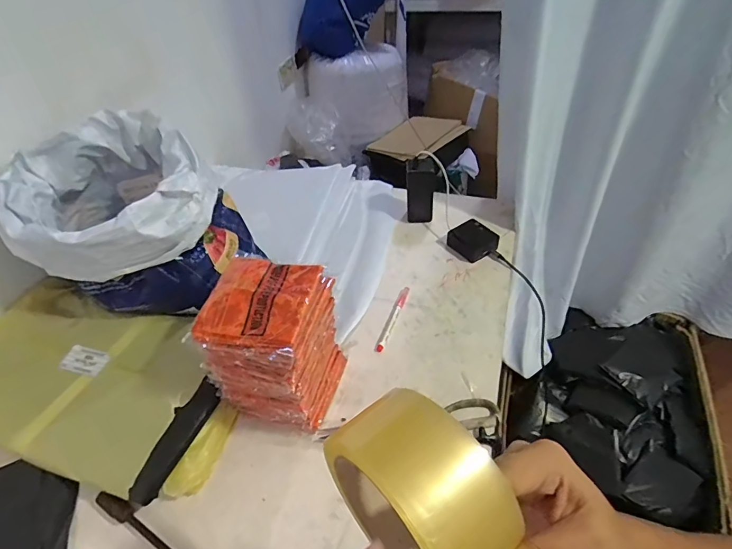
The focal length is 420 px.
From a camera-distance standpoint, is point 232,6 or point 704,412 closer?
point 704,412

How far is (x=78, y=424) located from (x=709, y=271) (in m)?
1.304

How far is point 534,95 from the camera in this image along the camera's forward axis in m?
0.721

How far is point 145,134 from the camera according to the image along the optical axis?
2.237 ft

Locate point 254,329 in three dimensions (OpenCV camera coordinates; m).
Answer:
(-0.128, 0.063, 0.474)

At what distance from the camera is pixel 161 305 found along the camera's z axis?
68.0cm

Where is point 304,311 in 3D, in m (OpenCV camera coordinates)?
(-0.071, 0.043, 0.480)

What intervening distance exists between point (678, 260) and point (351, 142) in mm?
1190

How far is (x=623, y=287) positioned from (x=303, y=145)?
1103mm

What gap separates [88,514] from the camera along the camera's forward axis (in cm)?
54.2

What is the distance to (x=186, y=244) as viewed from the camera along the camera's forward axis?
63.1 centimetres

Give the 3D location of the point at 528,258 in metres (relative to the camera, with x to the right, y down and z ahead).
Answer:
(0.392, -0.038, 1.006)

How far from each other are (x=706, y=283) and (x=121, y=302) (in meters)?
1.279

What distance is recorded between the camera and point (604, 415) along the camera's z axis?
952 mm

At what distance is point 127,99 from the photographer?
3.305 feet

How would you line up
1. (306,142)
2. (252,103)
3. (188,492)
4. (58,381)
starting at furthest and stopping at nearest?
(306,142)
(252,103)
(58,381)
(188,492)

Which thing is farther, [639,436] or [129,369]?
[639,436]

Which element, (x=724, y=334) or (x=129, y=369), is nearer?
(x=129, y=369)

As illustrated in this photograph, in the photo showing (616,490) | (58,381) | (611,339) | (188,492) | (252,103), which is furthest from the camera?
(252,103)

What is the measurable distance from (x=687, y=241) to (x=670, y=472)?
50.3 centimetres

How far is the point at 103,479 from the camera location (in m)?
0.536

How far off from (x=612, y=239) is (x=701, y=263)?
20.3 centimetres

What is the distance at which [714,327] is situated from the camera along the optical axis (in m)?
1.092
